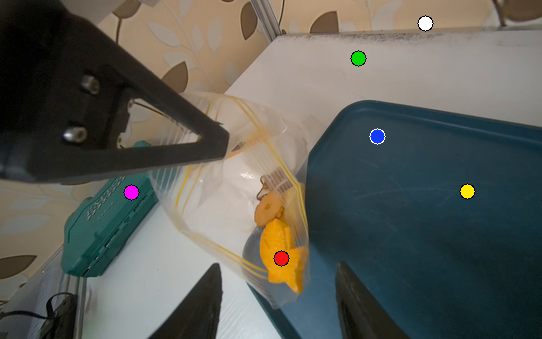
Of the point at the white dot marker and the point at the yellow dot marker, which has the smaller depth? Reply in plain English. Looking at the point at the white dot marker and the point at the yellow dot marker, what sits nearer the lens is the point at the yellow dot marker.
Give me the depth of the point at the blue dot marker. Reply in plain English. The range from the camera to the point at the blue dot marker is 23.4 cm.
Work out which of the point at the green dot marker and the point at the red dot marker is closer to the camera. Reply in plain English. Between the point at the green dot marker and the point at the red dot marker, the lens is nearest to the point at the red dot marker.
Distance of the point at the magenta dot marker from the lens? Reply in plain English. From the lens, the point at the magenta dot marker is about 37.7 cm away.
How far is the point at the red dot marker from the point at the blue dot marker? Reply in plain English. distance from the point at the red dot marker to the point at the blue dot marker is roughly 18.2 cm
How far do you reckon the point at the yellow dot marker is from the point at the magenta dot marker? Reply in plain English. distance from the point at the yellow dot marker to the point at the magenta dot marker is roughly 50.3 cm
